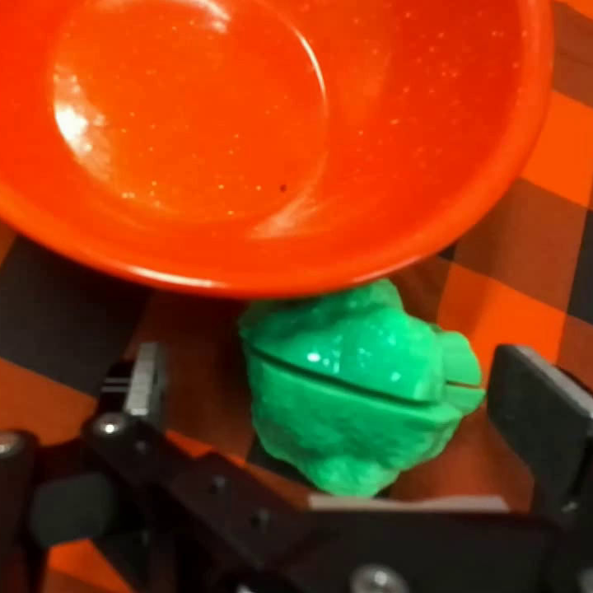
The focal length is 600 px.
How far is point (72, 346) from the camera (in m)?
0.163
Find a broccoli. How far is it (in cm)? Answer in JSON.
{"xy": [352, 395], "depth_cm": 12.4}
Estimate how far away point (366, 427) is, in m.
0.126
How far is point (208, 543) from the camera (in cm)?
8.6
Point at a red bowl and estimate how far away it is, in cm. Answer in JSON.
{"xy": [195, 124], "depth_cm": 18.6}
